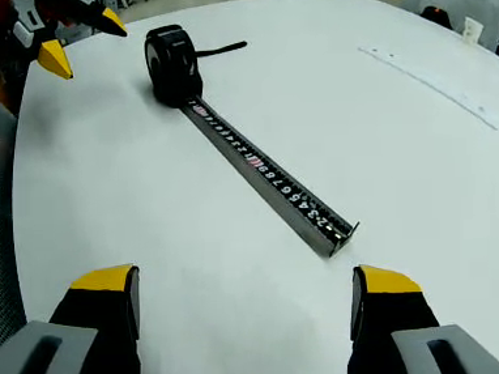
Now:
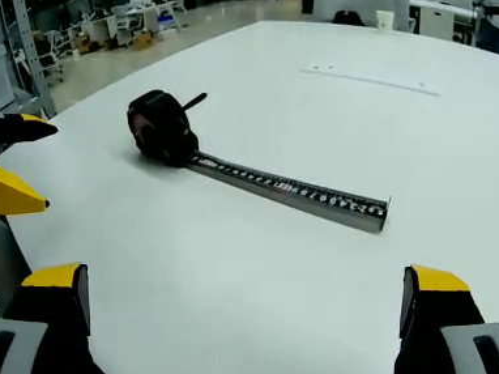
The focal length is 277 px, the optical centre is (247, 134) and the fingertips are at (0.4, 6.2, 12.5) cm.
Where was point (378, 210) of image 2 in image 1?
[337, 231]
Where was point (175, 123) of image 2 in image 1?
[179, 62]
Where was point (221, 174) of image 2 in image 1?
[207, 126]
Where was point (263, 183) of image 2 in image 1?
[237, 149]
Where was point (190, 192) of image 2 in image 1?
[170, 134]
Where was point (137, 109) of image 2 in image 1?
[151, 39]
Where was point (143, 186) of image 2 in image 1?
[134, 114]
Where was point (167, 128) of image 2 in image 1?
[171, 65]
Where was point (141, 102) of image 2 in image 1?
[155, 33]
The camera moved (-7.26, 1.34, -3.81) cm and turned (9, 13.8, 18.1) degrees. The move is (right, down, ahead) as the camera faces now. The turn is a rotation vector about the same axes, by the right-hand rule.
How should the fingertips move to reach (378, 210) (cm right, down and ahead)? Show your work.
In image 1: (337, 231)
Lens distortion: too large to triangulate
Depth by eye ≈ 21.9 cm
Right of the camera ≈ 11.6 cm
Down from the camera ≈ 6.7 cm
Offset = (right, down, depth) − fingertips = (11.6, 6.7, 21.9) − (0.4, 6.2, 12.5) = (11.2, 0.5, 9.4) cm
Between the fingers? no
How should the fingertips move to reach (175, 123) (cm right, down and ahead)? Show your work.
In image 1: (179, 62)
Lens distortion: small
With the camera's turn undone = (179, 62) rotated by (-9, -13.8, -18.1) degrees = (91, 139)
Shift in x = 91 − 175 = -84 px
Pixels from centre = 91 − 247 = -156 px
Depth = (focal length × move right − pixels from centre × move ahead) / shift = (277 × (-7.26) − (-156) × (-3.81)) / (-84) = (-2011.02 − 594.36) / (-84) = -2605.38 / (-84) = 31.0 cm
Right of the camera = (x − centre x) × depth / focal length = (175 − 247) × 31.0 / 277 = -8.1 cm
Down from the camera = (y − centre y) × depth / focal length = (123 − 134) × 31.0 / 277 = -1.2 cm
Offset = (right, down, depth) − fingertips = (-8.1, -1.2, 31.0) − (0.4, 6.2, 12.5) = (-8.5, -7.4, 18.5) cm
Between the fingers? no
